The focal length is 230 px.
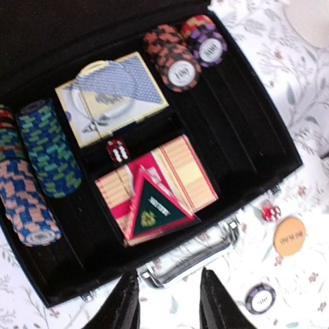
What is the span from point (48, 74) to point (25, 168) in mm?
88

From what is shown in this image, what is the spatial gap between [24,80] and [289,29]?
355mm

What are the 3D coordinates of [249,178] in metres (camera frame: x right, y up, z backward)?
(0.084, -0.014, -0.219)

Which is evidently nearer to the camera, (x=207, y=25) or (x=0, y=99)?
(x=0, y=99)

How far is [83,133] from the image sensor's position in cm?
20.0

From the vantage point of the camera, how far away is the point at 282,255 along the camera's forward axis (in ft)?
0.781

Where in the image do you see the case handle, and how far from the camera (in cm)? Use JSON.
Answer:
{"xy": [188, 263], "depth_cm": 22.2}

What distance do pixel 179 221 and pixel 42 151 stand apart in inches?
5.29

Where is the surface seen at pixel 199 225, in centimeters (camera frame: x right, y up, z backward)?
(3.0, -5.3, -19.4)

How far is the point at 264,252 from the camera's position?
0.783ft

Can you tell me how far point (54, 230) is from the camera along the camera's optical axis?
0.187m

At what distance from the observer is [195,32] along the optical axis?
209 mm

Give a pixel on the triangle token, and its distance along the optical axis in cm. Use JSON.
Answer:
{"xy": [154, 206], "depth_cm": 19.8}

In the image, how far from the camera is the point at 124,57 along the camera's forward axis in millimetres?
211

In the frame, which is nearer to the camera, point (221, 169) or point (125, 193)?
point (125, 193)

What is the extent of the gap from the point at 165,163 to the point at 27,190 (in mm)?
126

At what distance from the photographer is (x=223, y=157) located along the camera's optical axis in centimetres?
23.4

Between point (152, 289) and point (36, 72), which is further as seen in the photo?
point (152, 289)

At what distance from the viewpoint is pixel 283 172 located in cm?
21.2
